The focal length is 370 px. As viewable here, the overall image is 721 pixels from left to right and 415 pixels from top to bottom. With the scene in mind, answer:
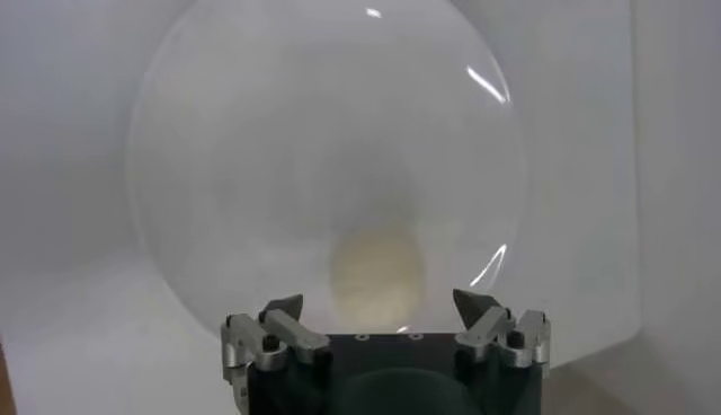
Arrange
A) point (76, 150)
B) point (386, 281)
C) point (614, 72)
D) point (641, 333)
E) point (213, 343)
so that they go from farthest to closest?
point (641, 333), point (614, 72), point (386, 281), point (213, 343), point (76, 150)

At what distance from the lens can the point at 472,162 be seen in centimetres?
33.3

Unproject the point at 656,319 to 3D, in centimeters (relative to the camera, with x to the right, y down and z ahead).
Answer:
(33.6, 12.1, 42.1)

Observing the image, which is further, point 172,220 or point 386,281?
point 386,281

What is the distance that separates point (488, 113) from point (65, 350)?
0.371 meters

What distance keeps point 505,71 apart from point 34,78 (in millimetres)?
364

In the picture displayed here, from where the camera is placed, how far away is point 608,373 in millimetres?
414

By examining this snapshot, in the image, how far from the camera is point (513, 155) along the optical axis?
1.124ft

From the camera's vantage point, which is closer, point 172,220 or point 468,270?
point 172,220

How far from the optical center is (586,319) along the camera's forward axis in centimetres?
39.7

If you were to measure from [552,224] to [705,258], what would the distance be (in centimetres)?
15.9

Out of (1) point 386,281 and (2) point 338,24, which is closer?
(2) point 338,24

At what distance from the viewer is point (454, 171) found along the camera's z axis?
1.080 feet

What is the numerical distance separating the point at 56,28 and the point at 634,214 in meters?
0.543

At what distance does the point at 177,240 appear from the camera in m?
0.256

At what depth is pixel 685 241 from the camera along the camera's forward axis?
1.269 feet

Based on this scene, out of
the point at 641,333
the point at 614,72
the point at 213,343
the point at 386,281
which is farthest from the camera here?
the point at 641,333

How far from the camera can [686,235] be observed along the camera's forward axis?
0.386 metres

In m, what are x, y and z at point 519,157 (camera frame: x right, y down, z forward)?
(0.146, -0.053, 0.345)

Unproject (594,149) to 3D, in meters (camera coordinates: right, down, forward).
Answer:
(0.242, -0.068, 0.386)

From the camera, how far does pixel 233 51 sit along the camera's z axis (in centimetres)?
26.1

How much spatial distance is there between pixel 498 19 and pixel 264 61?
0.219 m

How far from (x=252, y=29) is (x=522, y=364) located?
0.265 metres
